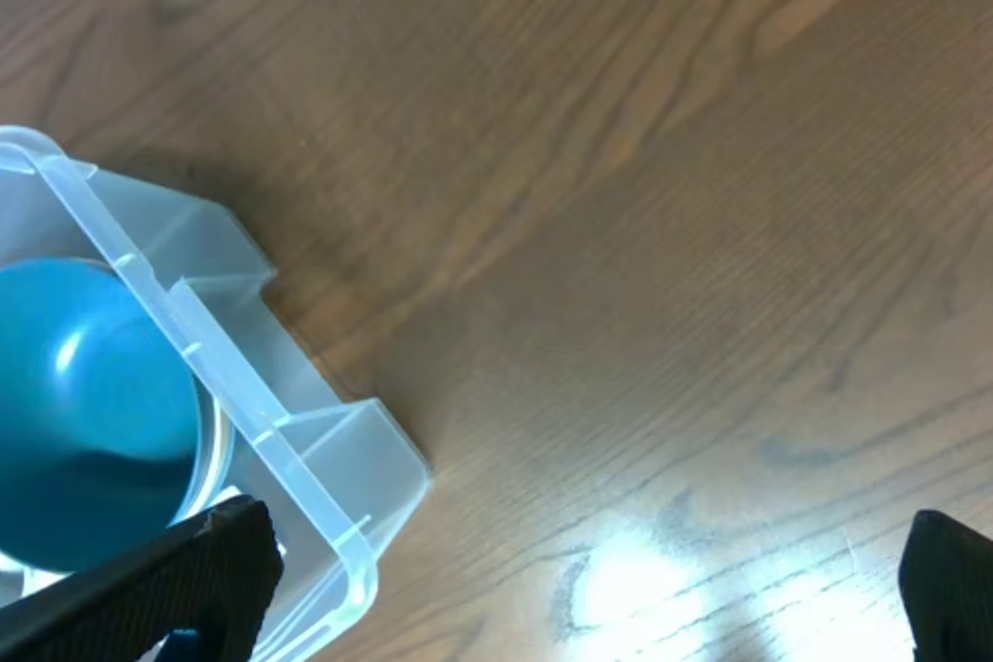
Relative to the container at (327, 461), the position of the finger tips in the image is lower.
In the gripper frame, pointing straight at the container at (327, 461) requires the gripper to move down.
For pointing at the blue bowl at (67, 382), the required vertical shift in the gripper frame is down.
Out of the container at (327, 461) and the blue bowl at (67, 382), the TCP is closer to the container.
